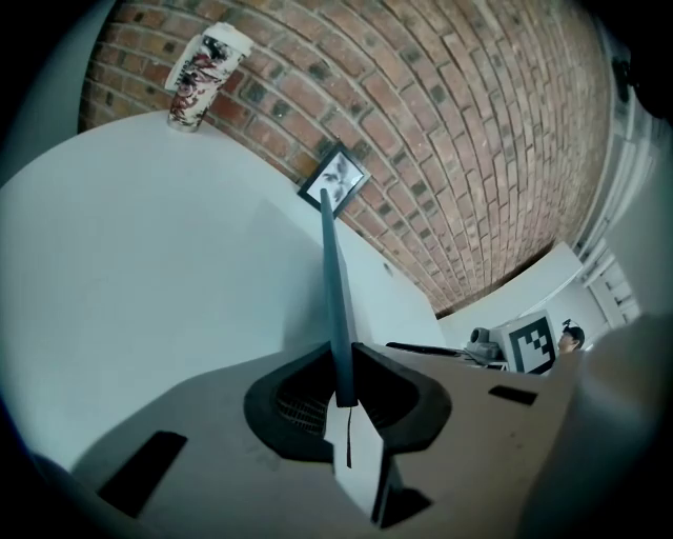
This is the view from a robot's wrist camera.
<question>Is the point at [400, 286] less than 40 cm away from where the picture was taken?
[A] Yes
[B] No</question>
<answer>B</answer>
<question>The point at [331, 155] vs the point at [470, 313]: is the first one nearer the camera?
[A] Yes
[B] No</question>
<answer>A</answer>
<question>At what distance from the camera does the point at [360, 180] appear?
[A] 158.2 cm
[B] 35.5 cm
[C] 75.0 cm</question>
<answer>B</answer>
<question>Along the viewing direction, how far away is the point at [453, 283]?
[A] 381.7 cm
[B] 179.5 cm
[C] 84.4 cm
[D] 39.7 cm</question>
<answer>C</answer>
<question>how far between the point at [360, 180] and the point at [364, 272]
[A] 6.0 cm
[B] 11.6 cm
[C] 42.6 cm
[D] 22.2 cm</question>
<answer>D</answer>
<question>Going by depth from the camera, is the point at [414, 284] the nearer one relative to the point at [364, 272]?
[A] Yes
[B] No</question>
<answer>B</answer>
